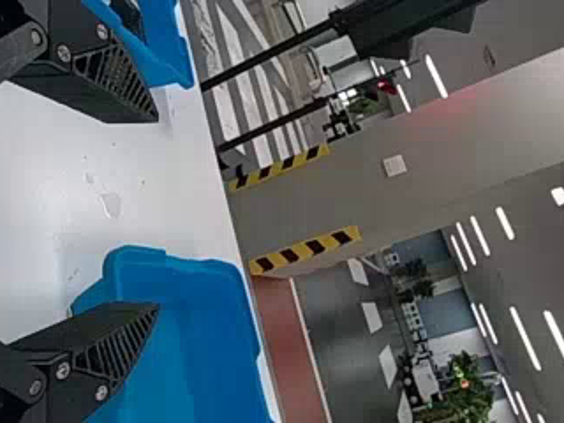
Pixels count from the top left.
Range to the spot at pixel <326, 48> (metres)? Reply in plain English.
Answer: 10.63 metres.
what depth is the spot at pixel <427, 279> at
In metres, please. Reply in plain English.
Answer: 10.00 metres.
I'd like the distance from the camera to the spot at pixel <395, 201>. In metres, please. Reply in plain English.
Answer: It's about 2.41 metres away.
